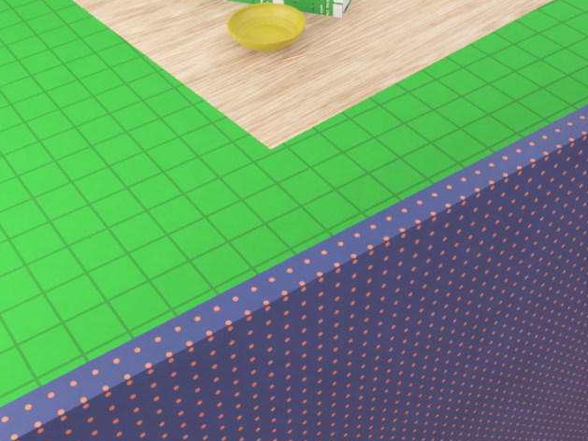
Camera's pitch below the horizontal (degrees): 43
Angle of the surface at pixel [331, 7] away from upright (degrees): 1
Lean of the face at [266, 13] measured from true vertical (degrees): 39
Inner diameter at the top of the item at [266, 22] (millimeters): 80
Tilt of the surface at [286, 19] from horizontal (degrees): 47
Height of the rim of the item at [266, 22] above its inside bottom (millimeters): 17
